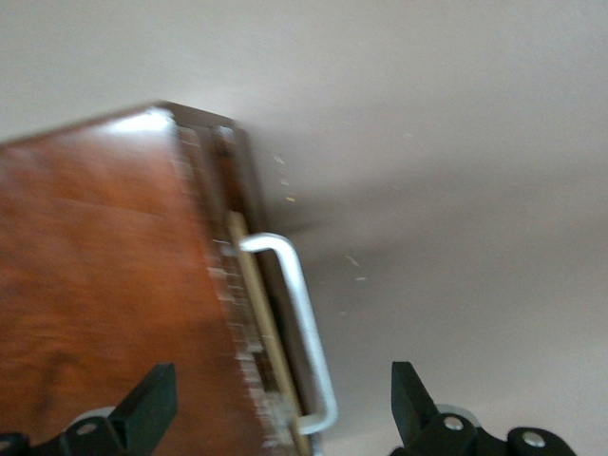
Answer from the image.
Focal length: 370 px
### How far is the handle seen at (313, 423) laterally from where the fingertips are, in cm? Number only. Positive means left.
-1.6

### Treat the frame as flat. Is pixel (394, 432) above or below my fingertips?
below

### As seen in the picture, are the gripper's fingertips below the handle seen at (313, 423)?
no

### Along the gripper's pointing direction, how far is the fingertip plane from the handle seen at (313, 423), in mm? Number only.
110

